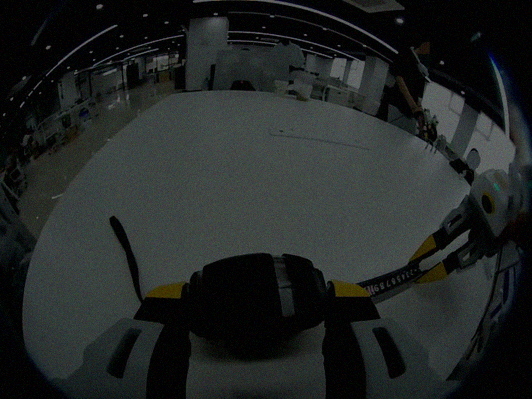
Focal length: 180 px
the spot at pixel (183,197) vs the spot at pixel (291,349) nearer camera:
spot at pixel (291,349)
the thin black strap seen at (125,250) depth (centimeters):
15.4
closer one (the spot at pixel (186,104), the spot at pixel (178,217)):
spot at pixel (178,217)
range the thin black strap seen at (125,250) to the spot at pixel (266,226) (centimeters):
17.4
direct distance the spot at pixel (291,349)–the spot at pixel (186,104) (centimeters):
77.3
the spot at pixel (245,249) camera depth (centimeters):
18.4
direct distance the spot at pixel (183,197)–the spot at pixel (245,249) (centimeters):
11.6
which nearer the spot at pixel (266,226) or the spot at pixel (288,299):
spot at pixel (288,299)
